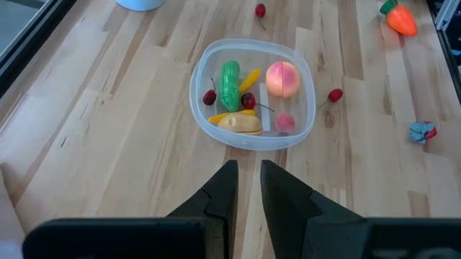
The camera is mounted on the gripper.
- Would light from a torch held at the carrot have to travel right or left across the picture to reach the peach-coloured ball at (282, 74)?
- Left
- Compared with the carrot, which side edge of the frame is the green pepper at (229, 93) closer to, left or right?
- Left
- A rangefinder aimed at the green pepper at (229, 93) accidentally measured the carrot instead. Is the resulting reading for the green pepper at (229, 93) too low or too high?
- Too high
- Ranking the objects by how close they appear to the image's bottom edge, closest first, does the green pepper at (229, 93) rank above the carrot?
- Yes
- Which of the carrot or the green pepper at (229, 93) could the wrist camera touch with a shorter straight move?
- The green pepper
